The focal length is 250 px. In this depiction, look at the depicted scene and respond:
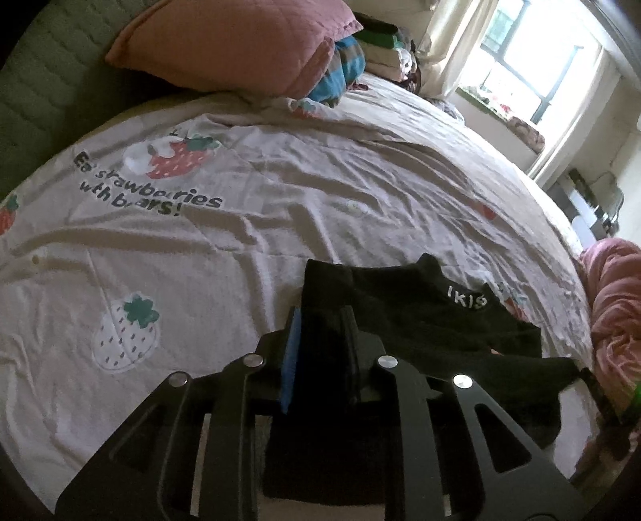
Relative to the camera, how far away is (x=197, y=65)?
312 millimetres

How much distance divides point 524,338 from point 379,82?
134.9 centimetres

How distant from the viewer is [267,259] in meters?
0.235

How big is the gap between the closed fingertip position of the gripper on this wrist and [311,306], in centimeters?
8.1

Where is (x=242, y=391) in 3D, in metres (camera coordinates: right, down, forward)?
(-0.022, 0.039, 0.061)

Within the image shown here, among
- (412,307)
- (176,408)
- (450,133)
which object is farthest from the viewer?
(450,133)

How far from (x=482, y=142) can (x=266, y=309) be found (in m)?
1.511

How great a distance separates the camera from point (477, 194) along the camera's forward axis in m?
0.494

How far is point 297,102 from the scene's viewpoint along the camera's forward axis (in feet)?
1.265

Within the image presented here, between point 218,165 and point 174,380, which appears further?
point 218,165

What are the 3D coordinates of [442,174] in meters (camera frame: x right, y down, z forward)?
(0.267, -0.176, 0.472)

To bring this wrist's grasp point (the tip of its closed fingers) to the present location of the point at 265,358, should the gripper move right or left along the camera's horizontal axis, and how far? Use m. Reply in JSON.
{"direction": "left", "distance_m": 0.018}

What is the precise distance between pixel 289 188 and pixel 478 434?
0.971 ft

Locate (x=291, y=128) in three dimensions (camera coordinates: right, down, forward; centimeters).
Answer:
(-5.0, -22.6, 39.7)

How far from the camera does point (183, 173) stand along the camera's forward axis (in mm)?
271

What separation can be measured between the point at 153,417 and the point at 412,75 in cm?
206.3

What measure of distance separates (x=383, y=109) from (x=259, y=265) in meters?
0.770

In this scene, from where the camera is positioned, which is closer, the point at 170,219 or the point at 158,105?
the point at 170,219

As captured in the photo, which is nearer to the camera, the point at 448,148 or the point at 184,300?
the point at 184,300

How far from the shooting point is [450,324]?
9.86 inches

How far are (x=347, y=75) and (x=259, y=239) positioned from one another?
54.9cm

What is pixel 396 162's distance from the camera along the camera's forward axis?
43.5cm

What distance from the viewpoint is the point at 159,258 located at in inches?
7.73

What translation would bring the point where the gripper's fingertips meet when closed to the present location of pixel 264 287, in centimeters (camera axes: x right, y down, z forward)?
(-5.0, -0.6, 8.8)

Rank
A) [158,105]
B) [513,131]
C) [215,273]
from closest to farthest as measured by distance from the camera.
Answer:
[215,273], [158,105], [513,131]

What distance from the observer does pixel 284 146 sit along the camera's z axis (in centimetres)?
35.8

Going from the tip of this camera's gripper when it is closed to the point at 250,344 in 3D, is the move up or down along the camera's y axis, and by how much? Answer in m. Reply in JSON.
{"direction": "down", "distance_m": 0.037}
